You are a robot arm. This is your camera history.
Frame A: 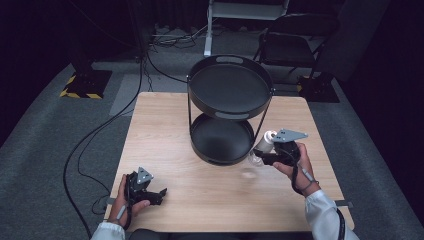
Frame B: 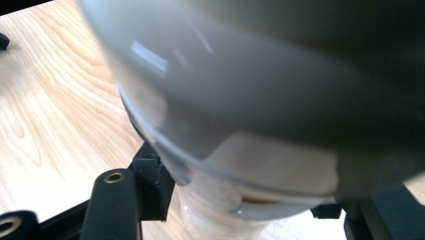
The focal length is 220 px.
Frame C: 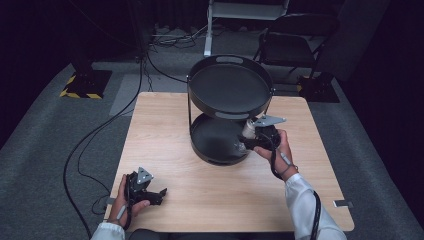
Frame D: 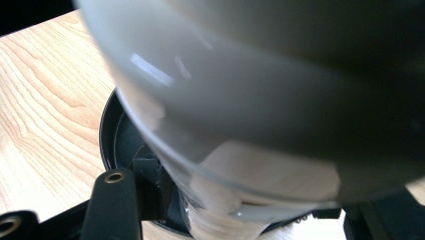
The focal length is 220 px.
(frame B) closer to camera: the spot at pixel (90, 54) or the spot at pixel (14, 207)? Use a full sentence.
Depth-wise, of the spot at pixel (90, 54) and the spot at pixel (14, 207), the nearer is the spot at pixel (14, 207).
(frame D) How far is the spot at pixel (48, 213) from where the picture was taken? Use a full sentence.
The camera sees the spot at pixel (48, 213) at a depth of 0.211 metres.
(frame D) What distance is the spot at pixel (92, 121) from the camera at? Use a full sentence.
The spot at pixel (92, 121) lies at roughly 0.273 metres from the camera.
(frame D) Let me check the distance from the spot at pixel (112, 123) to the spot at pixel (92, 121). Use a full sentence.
The distance from the spot at pixel (112, 123) to the spot at pixel (92, 121) is 0.039 metres.
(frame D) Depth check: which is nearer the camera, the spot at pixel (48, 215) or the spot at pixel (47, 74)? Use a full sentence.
Comparing the spot at pixel (48, 215) with the spot at pixel (47, 74), the nearer to the camera is the spot at pixel (48, 215).
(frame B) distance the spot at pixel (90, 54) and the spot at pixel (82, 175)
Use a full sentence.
The distance of the spot at pixel (90, 54) from the spot at pixel (82, 175) is about 0.199 metres.
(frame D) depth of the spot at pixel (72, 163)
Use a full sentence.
Looking through the camera, the spot at pixel (72, 163) is about 0.241 metres away.
